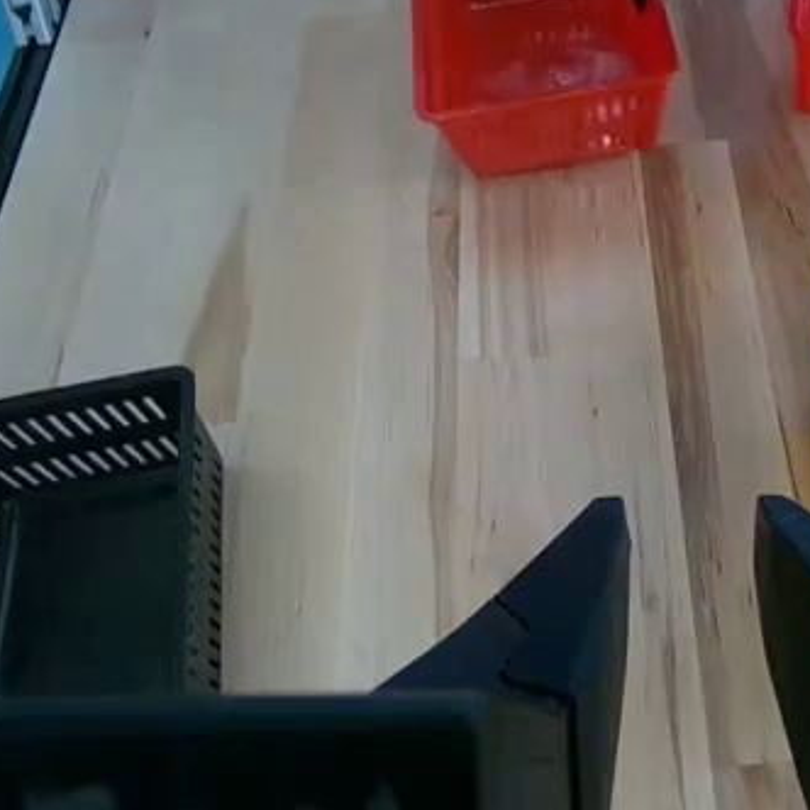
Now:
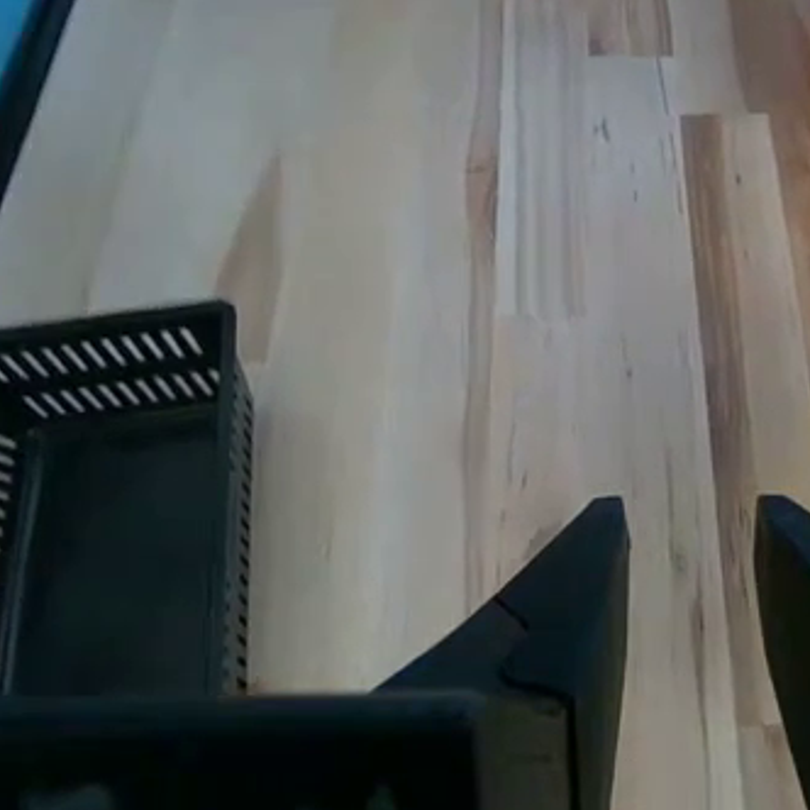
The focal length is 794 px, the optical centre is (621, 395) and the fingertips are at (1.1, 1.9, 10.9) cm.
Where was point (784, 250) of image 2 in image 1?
[746, 275]
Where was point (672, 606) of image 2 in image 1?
[644, 642]
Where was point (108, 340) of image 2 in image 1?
[73, 412]
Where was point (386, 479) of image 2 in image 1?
[356, 529]
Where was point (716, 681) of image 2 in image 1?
[689, 722]
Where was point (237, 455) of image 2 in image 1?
[202, 514]
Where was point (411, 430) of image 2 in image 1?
[379, 480]
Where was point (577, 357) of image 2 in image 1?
[542, 397]
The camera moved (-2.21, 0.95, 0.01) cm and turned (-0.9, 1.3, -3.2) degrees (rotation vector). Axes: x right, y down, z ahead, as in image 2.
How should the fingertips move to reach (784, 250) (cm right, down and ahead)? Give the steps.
Same point in image 1: (746, 275)
Lens distortion: small
Without the rotation = (746, 275) rotated by (0.9, -1.3, 3.2) degrees = (735, 269)
Disparity in x = 735 − 784 = -49 px
Pixels from centre = 735 − 621 = 114 px
Depth = (focal length × move right − pixels from centre × move ahead) ÷ disparity = (794 × (-2.21) − 114 × 0.01) ÷ (-49) = (-1754.74 − 1.14) ÷ (-49) = -1755.88 ÷ (-49) = 35.8 cm
Right of the camera = (x − centre x) × depth ÷ focal length = (784 − 621) × 35.8 ÷ 794 = 7.3 cm
Down from the camera = (y − centre y) × depth ÷ focal length = (250 − 395) × 35.8 ÷ 794 = -6.5 cm
Offset = (right, down, depth) − fingertips = (7.3, -6.5, 35.8) − (1.1, 1.9, 10.9) = (6.2, -8.4, 24.9) cm
If I closed now, would that point be between the fingertips? no
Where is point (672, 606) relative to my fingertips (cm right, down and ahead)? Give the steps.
Same point in image 1: (644, 642)
Lens distortion: small
Without the rotation = (644, 642) rotated by (0.9, -1.3, 3.2) degrees = (613, 629)
Disparity in x = 613 − 672 = -59 px
Pixels from centre = 613 − 621 = -8 px
Depth = (focal length × move right − pixels from centre × move ahead) ÷ disparity = (794 × (-2.21) − (-8) × 0.01) ÷ (-59) = (-1754.74 − (-0.08)) ÷ (-59) = -1754.66 ÷ (-59) = 29.7 cm
Right of the camera = (x − centre x) × depth ÷ focal length = (672 − 621) × 29.7 ÷ 794 = 1.9 cm
Down from the camera = (y − centre y) × depth ÷ focal length = (606 − 395) × 29.7 ÷ 794 = 7.9 cm
Offset = (right, down, depth) − fingertips = (1.9, 7.9, 29.7) − (1.1, 1.9, 10.9) = (0.8, 6.0, 18.8) cm
If I closed now, would that point be between the fingertips? no
